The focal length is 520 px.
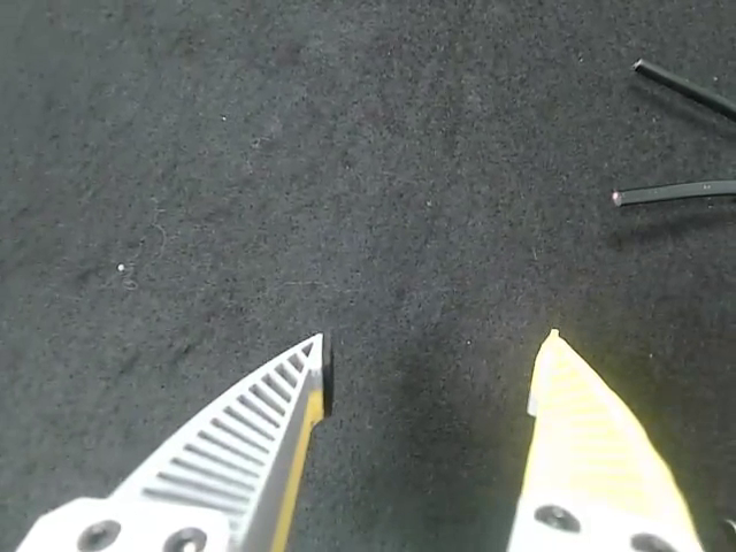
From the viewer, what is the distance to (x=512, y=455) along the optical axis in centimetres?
15.8

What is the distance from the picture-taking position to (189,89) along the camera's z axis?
0.622ft

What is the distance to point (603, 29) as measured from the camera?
0.640 ft

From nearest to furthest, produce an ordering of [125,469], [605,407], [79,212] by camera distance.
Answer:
[605,407]
[125,469]
[79,212]

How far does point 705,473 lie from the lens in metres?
0.16

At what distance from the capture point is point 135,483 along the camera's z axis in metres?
0.08

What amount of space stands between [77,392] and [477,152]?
6.01 inches

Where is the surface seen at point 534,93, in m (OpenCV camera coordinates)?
(0.064, -0.063, 0.188)

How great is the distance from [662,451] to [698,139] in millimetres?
107

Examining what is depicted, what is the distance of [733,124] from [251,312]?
0.18 m

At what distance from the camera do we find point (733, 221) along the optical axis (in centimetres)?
17.6

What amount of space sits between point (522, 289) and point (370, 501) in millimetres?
81

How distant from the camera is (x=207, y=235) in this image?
6.93 inches

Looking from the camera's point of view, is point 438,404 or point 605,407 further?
point 438,404

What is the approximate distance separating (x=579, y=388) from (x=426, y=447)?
2.58 inches

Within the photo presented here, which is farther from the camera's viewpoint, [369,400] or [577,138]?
[577,138]

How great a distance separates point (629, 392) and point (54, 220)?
0.639ft

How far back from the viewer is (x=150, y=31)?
0.642 feet

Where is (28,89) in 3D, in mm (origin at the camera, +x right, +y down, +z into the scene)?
(-119, -65, 190)

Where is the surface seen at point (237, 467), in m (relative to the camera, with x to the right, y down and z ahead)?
(-0.019, 0.033, 0.087)

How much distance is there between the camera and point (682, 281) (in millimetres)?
171

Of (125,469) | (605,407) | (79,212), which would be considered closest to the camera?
(605,407)

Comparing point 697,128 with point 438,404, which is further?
point 697,128
